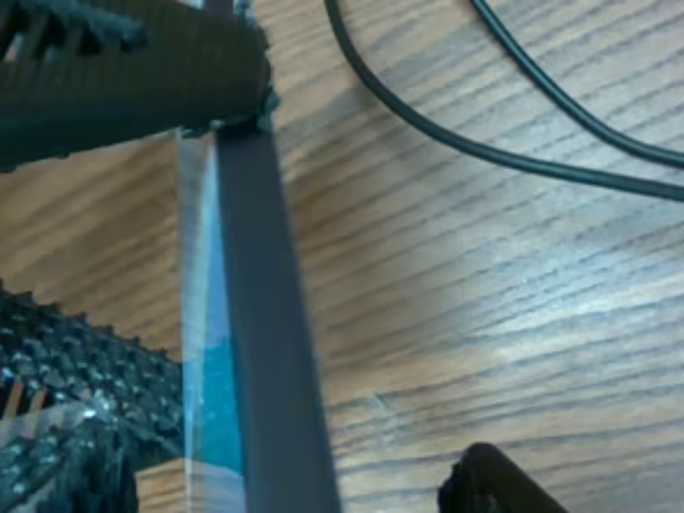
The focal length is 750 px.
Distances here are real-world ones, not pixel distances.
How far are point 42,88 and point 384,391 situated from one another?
0.199 metres

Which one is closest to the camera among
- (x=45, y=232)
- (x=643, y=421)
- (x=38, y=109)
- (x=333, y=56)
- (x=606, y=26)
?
(x=38, y=109)

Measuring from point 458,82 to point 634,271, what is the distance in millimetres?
90

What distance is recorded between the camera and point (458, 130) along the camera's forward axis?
0.270 meters

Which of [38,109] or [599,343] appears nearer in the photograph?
[38,109]

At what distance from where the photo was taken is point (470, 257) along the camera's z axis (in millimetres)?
262

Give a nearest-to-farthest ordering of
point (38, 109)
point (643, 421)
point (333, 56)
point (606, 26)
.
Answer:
point (38, 109) < point (643, 421) < point (606, 26) < point (333, 56)

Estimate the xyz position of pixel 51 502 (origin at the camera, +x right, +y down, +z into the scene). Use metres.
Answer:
(-0.029, 0.024, 0.074)

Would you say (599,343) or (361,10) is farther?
(361,10)

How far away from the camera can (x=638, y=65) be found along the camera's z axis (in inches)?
10.14

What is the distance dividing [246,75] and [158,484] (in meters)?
0.221

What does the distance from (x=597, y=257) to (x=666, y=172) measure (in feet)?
0.119

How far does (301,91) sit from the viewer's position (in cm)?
29.0

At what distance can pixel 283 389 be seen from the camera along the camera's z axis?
6.5 cm

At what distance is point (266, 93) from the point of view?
0.093 metres

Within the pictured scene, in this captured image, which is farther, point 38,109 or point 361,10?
point 361,10

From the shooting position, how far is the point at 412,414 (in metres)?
0.258

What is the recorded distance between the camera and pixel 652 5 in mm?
259

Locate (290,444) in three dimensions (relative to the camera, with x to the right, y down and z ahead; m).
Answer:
(-0.004, 0.015, 0.061)

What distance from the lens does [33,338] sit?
154mm

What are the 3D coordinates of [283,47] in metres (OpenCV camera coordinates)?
(-0.024, -0.084, 0.296)

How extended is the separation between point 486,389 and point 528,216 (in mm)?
60
